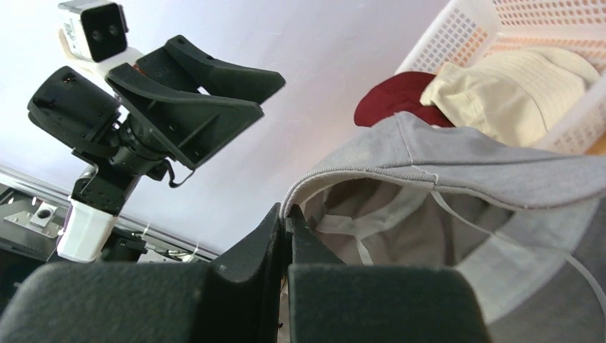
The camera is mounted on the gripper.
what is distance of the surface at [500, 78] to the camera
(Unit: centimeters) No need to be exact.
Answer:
44 centimeters
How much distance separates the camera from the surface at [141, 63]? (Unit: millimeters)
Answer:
270 millimeters
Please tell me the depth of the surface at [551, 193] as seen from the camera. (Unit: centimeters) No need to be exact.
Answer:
14 centimeters
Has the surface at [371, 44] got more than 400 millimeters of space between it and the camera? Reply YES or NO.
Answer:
YES
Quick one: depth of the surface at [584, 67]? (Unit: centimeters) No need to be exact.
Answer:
39 centimeters
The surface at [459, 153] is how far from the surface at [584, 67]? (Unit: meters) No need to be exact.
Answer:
0.39 meters
